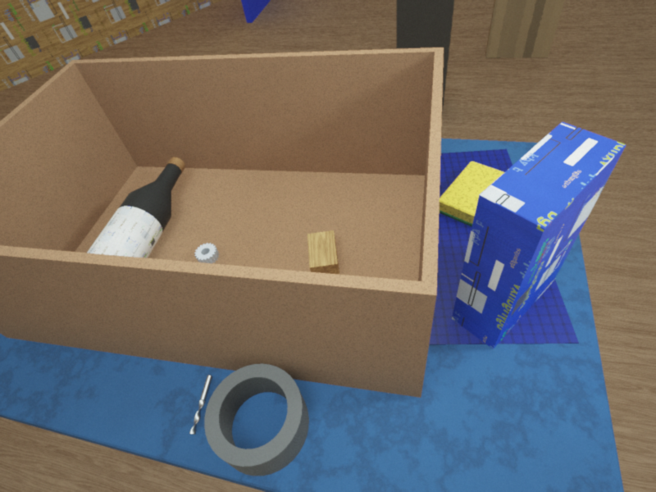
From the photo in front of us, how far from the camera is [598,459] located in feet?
1.359

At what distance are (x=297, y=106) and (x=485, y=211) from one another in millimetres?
393

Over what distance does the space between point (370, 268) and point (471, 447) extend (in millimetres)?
261

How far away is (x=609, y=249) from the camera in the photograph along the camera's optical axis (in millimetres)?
1424

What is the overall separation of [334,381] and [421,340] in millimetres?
163

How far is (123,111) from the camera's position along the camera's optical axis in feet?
2.389

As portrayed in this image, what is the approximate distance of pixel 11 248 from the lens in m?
0.397

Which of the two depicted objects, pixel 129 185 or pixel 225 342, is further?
pixel 129 185

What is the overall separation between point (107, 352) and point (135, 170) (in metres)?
0.407

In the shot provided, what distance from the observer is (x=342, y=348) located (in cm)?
41.1

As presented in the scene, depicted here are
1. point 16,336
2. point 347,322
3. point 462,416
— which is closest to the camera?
point 347,322

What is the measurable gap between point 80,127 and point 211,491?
95.7 centimetres

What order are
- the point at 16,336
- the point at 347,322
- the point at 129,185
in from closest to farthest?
the point at 347,322 → the point at 16,336 → the point at 129,185

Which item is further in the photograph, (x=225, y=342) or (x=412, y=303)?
(x=225, y=342)

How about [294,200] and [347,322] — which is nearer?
[347,322]

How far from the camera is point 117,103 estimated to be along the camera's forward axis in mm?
718

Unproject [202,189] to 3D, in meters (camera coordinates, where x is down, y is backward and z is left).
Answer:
(-0.107, -0.762, 0.235)

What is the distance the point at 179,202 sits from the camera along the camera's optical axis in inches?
29.32

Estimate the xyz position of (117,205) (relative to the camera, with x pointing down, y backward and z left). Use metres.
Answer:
(-0.076, -0.762, 0.395)

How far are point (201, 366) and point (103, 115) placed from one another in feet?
1.662

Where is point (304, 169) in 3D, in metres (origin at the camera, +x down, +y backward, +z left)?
(-0.143, -0.754, 0.043)

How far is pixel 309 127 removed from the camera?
0.680 meters

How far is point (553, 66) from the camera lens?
2.215m
